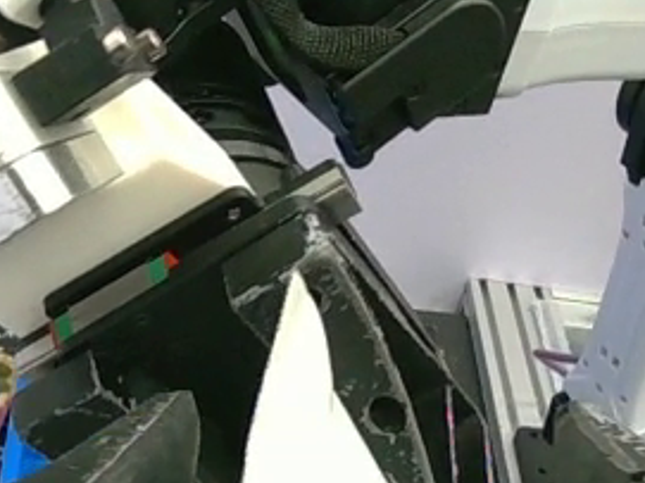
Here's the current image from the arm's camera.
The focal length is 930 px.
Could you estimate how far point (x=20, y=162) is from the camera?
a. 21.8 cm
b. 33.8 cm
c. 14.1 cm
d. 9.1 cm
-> c
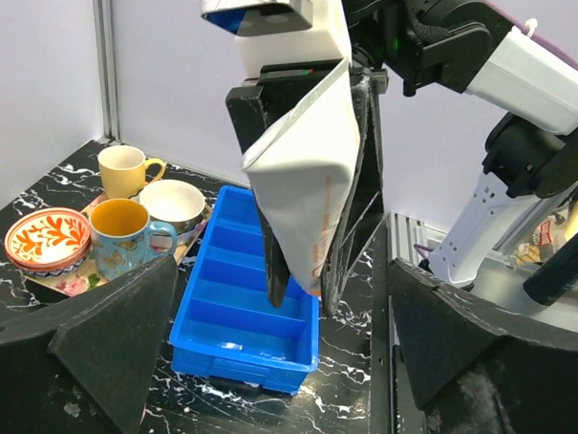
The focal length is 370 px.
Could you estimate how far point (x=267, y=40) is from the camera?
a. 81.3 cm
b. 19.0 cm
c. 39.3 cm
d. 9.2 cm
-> b
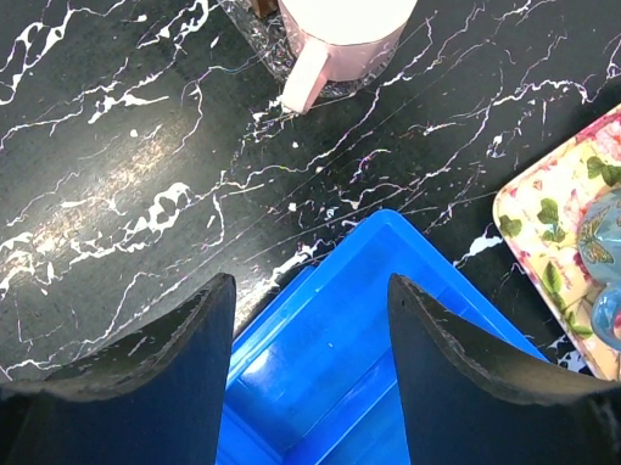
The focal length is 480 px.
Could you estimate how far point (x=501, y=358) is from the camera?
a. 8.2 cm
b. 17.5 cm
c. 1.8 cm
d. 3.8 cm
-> a
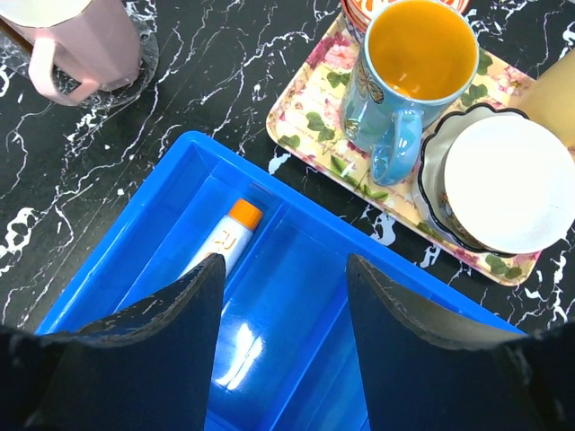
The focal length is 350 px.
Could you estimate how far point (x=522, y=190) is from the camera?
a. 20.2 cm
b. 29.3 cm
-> b
